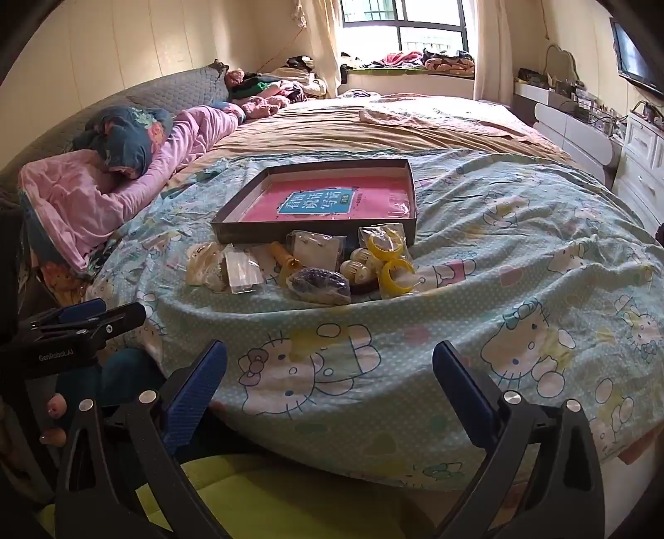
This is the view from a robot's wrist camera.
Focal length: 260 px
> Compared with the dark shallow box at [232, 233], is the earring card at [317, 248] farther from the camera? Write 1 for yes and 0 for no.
0
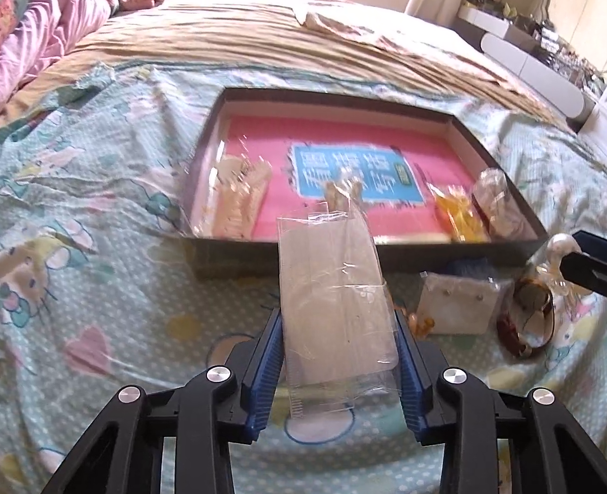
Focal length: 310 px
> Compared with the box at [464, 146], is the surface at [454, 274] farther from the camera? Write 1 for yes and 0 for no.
0
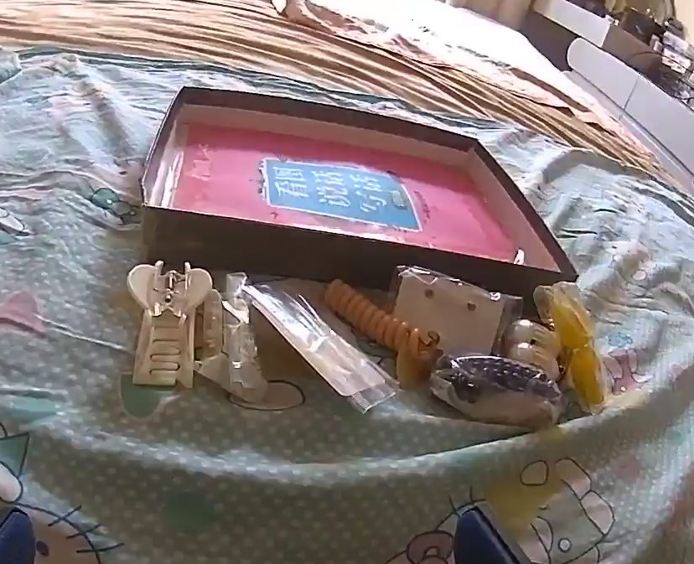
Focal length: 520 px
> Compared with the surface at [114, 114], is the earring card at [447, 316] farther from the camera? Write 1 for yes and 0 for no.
0
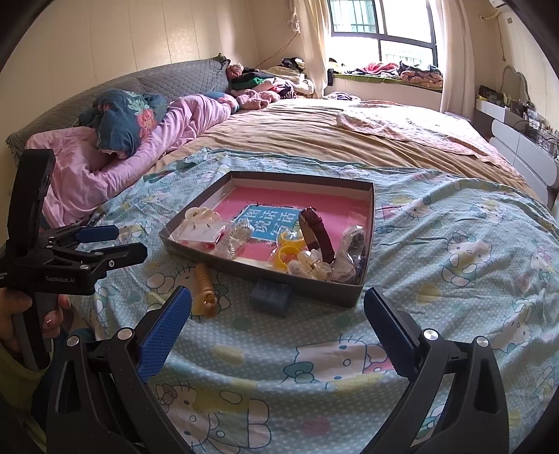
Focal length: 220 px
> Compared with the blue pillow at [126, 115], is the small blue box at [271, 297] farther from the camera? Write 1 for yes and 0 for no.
0
